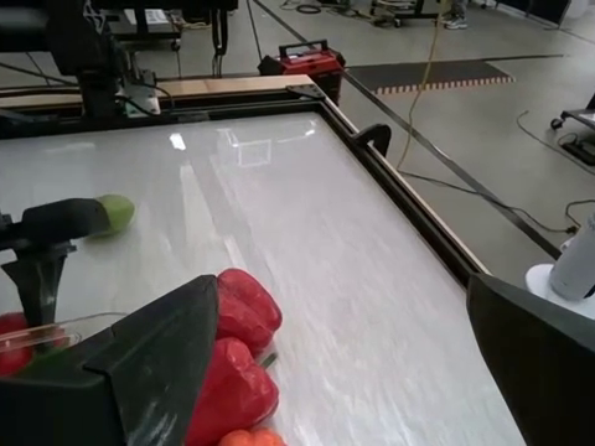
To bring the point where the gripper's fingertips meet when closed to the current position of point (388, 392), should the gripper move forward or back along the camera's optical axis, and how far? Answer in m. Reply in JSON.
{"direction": "forward", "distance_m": 0.251}

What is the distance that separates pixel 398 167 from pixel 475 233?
25.55 inches

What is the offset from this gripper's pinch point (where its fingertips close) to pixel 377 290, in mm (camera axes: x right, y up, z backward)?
(78, -57, -344)

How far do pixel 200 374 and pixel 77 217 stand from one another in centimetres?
23.9

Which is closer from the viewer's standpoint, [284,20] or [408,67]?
[408,67]

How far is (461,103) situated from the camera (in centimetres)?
337.5

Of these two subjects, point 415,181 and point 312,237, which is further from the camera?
point 415,181

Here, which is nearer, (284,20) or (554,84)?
(554,84)

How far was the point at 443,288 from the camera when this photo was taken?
0.463 metres

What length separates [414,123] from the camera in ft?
9.826

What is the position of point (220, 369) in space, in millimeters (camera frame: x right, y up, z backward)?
(-56, -107, -294)

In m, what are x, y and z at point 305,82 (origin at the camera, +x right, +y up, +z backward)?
(0.018, 0.308, -0.886)

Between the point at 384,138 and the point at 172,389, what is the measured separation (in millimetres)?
665

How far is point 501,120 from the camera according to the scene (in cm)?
316.9

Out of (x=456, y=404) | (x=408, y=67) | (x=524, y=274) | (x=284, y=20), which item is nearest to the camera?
(x=456, y=404)

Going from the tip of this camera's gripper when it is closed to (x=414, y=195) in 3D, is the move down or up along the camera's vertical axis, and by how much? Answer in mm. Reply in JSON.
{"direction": "up", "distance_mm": 59}

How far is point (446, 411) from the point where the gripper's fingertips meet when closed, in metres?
0.307

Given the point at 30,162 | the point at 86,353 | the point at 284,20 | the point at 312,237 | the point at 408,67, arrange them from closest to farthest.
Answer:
1. the point at 86,353
2. the point at 312,237
3. the point at 30,162
4. the point at 408,67
5. the point at 284,20

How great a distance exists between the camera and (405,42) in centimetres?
462.9

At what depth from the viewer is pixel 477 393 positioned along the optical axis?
0.366m

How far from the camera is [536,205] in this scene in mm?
2286

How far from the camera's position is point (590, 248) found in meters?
1.494

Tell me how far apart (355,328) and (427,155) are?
243.1cm

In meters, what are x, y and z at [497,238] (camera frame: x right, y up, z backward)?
(1.015, -0.079, -2.025)

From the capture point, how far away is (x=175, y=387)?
82 millimetres

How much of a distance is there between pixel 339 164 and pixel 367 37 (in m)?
4.513

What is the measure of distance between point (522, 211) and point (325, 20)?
151.72 inches
